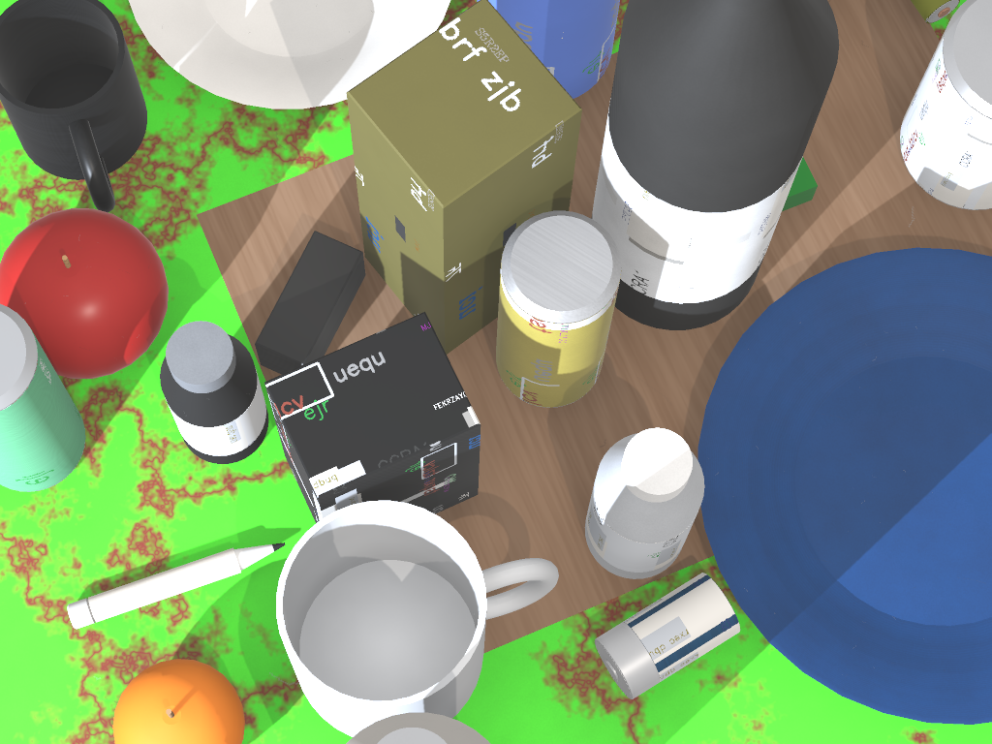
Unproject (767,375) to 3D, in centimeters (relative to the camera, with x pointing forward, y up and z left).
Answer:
(104.1, -0.2, -13.3)

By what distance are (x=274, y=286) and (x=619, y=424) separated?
7.35 inches

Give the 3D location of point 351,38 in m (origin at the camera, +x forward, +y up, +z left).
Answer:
(1.106, 0.174, 0.076)

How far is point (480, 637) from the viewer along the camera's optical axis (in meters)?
0.91

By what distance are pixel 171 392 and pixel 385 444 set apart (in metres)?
0.11

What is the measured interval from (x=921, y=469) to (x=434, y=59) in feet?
1.08

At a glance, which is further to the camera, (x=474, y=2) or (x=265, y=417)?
(x=474, y=2)

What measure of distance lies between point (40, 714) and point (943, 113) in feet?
1.69

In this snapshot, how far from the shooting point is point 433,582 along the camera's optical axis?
101.8cm

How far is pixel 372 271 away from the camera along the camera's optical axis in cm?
107.1

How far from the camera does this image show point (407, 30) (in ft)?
3.60

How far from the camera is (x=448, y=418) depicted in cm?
92.1

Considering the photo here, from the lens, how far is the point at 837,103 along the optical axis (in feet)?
3.62

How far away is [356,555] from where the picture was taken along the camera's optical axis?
1000 millimetres

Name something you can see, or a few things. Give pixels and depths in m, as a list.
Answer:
- box (458, 165): 0.880 m
- mug (67, 73): 1.097 m

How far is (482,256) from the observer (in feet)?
3.16

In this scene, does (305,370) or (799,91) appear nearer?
(799,91)

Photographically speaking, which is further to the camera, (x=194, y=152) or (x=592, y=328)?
(x=194, y=152)
